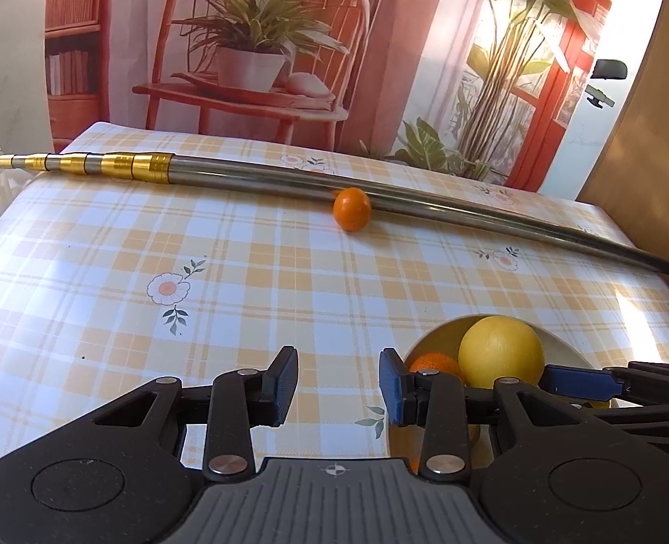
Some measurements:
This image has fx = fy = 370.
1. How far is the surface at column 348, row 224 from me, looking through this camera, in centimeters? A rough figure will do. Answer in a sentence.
Relative to the camera, the surface at column 348, row 224 sits at a depth of 33 cm.
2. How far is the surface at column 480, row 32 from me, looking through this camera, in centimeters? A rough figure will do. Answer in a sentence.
Relative to the camera, the surface at column 480, row 32 sits at a depth of 57 cm.
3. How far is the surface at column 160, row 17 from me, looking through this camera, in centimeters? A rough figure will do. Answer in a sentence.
Relative to the camera, the surface at column 160, row 17 sits at a depth of 54 cm.
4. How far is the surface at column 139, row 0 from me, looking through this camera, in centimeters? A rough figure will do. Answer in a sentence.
Relative to the camera, the surface at column 139, row 0 sits at a depth of 51 cm.
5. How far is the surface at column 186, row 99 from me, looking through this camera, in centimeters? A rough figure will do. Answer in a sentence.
Relative to the camera, the surface at column 186, row 99 sits at a depth of 67 cm.
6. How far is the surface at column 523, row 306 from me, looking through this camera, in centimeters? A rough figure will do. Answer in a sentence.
Relative to the camera, the surface at column 523, row 306 sits at a depth of 31 cm.
